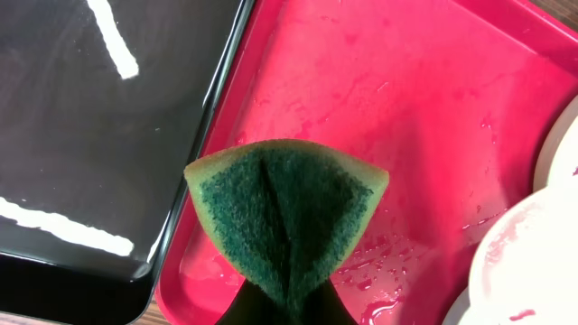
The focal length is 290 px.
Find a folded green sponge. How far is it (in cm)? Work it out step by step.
Location: (284, 212)
Edges: (228, 259), (321, 145)
Size in the image = sqrt((321 - 228)**2 + (259 - 145)**2) = 147 px
Real size ~ 4.0 cm
Distance from the camera = focal length * real size / size in the image = 290 * 4.0 / 147 = 7.9 cm
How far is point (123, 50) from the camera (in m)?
0.17
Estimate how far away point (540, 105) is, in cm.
22.3
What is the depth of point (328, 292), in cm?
7.1
